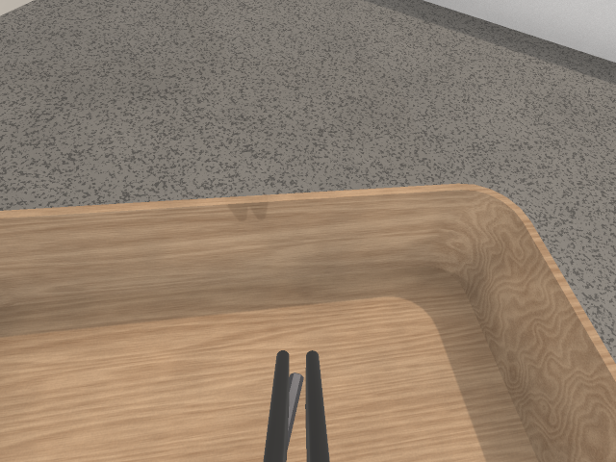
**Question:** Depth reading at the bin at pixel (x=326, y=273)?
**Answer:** Measured from the camera, the bin at pixel (x=326, y=273) is 24.3 centimeters away.

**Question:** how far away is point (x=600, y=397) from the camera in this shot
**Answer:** Seen from the camera, point (x=600, y=397) lies at a depth of 16.0 centimeters.

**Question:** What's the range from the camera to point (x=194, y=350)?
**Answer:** Point (x=194, y=350) lies at roughly 21.1 centimeters from the camera.

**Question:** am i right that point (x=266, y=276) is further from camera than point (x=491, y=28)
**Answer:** no

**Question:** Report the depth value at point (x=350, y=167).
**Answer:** The camera sees point (x=350, y=167) at a depth of 30.4 centimeters.

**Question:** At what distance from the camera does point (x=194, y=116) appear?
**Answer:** The depth of point (x=194, y=116) is 32.1 centimeters.

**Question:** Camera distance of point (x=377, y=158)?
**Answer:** The image puts point (x=377, y=158) at a depth of 31.3 centimeters.

